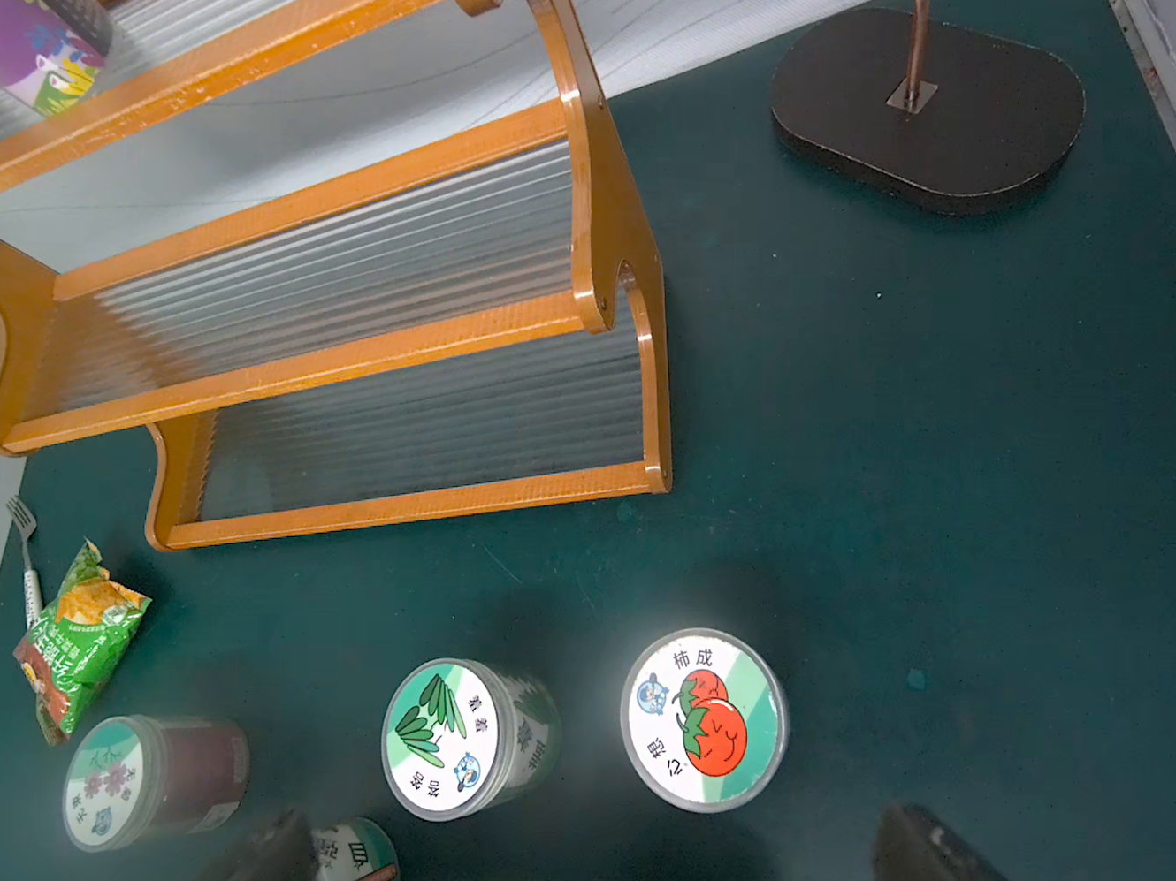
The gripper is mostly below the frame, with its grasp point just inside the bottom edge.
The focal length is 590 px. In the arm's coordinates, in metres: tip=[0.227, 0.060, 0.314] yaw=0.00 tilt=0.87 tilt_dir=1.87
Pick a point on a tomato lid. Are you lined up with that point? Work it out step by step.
Tomato lid: at (702, 706)
Going straight down, the gripper lands at: (739, 781)
Offset right in the picture ≈ -0.015 m
Offset up in the picture ≈ 0.033 m
Picture right, in the arm's axes = (cos(yaw), sin(yaw)) = (cos(0.00), sin(0.00)) = (1.000, 0.000)
Picture up, in the arm's axes = (-sin(yaw), cos(yaw)) = (0.000, 1.000)
Move = offset right × picture right + offset up × picture up = -0.015 × (1.000, 0.000) + 0.033 × (0.000, 1.000) = (-0.015, 0.033) m
Goal = tip + move = (0.227, 0.060) + (-0.015, 0.033) = (0.212, 0.093) m
Length of the move = √((-0.015)² + 0.033²) = 0.036 m
Lined up (within 0.02 m)? 0.036 ≥ 0.02, so no
